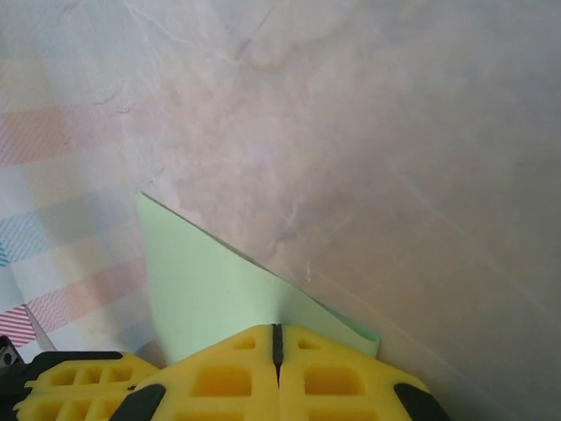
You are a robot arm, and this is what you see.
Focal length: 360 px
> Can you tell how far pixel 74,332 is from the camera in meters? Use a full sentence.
The camera is separated from pixel 74,332 by 0.34 metres.
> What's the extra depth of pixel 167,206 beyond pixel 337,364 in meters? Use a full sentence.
The extra depth of pixel 167,206 over pixel 337,364 is 0.05 metres.
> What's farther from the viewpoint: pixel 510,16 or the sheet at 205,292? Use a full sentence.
Ranking pixel 510,16 and the sheet at 205,292 by depth, the farther comes out as the sheet at 205,292.
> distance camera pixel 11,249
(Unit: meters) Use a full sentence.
The camera is separated from pixel 11,249 by 0.49 metres.
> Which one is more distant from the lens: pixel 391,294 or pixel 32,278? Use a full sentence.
Of pixel 391,294 and pixel 32,278, the one with the larger depth is pixel 32,278.
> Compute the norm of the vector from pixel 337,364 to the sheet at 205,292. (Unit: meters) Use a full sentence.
The estimated distance from the sheet at 205,292 to pixel 337,364 is 0.06 metres.
